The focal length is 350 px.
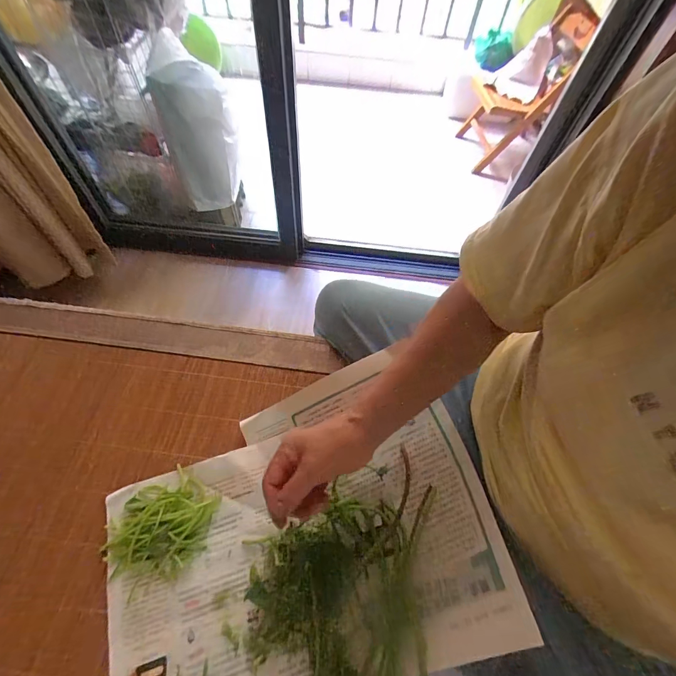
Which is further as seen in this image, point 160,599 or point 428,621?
point 160,599

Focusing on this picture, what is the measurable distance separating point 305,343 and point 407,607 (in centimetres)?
37.4

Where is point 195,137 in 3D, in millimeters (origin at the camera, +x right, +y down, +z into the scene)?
(-465, -658, 1134)

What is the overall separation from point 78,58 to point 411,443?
4.388 ft

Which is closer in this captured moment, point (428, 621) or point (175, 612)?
point (428, 621)

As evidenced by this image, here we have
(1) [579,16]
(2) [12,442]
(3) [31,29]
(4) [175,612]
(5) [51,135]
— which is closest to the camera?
(4) [175,612]

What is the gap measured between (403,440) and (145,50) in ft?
3.951

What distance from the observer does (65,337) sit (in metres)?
0.573

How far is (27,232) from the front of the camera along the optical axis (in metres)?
0.968

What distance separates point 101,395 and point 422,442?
48.1 centimetres

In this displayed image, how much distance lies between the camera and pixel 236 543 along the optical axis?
44.0 centimetres

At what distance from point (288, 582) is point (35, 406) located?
0.436 meters

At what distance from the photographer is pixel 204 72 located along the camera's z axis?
93.8 centimetres

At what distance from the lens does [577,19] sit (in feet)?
5.646

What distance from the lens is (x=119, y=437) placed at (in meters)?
0.507

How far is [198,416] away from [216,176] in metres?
1.089

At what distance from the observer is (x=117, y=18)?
0.874 m

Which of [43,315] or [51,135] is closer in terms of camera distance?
[43,315]

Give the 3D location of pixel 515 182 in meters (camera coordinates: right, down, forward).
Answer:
(0.544, -0.479, 1.079)

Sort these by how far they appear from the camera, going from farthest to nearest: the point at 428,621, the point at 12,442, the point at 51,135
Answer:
the point at 51,135 → the point at 12,442 → the point at 428,621

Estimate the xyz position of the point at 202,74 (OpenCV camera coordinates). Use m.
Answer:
(-0.367, -0.711, 0.936)

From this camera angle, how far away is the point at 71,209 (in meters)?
0.996

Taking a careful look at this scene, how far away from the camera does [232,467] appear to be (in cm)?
47.8
